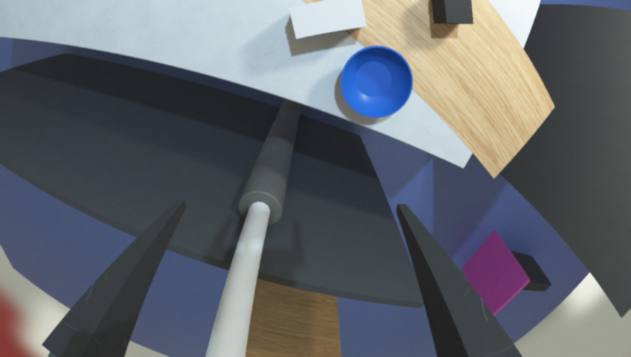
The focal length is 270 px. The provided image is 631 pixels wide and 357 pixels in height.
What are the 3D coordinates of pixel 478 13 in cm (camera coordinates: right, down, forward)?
(28.8, -29.0, 34.5)

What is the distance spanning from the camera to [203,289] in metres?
2.002

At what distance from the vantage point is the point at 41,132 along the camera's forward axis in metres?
0.446

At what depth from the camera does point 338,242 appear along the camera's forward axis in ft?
1.885

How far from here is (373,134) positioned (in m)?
1.345

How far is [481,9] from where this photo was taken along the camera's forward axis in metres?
0.340

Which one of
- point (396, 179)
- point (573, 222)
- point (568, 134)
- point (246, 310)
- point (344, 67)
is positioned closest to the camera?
point (246, 310)

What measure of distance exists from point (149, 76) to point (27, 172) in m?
0.900

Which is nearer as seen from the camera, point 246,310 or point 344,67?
point 246,310

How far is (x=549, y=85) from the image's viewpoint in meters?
0.563

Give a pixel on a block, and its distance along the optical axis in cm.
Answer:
(327, 17), 32.5 cm

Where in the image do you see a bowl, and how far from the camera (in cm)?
(376, 81), 41.3 cm

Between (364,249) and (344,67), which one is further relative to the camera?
(364,249)

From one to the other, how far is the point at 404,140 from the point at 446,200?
4.235 feet

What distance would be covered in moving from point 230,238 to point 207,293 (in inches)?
76.76

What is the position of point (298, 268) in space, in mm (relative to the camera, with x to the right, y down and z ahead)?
(-32, 165, 468)

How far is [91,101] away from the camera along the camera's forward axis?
67.7 centimetres

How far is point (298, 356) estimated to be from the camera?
981mm

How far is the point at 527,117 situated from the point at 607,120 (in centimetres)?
26.9
